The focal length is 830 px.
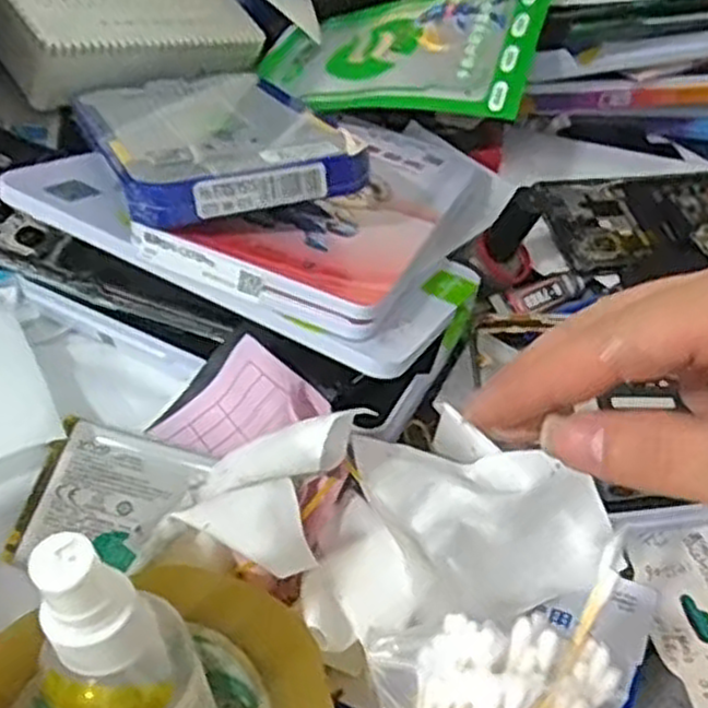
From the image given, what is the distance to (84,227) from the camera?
1.168ft

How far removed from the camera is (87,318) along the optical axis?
0.38m

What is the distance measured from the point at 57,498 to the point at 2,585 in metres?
0.04

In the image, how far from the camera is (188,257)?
326mm

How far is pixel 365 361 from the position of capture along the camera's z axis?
0.32 metres

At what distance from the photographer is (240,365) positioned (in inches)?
13.49

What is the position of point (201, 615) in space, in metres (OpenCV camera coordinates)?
(-0.051, 0.088, 0.277)

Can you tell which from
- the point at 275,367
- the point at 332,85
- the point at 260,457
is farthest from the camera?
the point at 332,85

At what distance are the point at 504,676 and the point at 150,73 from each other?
14.66 inches

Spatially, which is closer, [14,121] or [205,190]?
[205,190]

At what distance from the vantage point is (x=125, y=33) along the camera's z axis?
45.6cm

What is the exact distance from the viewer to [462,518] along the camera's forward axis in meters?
0.31

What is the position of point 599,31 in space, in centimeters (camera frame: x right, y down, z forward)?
(13.6, -17.8, 46.4)

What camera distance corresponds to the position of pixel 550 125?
50.9 centimetres

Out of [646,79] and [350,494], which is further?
[646,79]

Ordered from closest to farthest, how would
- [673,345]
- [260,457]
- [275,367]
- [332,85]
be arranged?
[673,345] → [260,457] → [275,367] → [332,85]

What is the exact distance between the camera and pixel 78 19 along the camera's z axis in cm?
44.6

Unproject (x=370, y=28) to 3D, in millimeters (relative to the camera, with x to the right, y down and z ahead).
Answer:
(11, -179, 477)

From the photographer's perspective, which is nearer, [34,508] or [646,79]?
[34,508]

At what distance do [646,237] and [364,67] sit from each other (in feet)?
0.57

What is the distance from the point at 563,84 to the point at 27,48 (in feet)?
0.91

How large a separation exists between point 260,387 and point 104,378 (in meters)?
0.08

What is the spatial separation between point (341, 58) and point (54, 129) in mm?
153
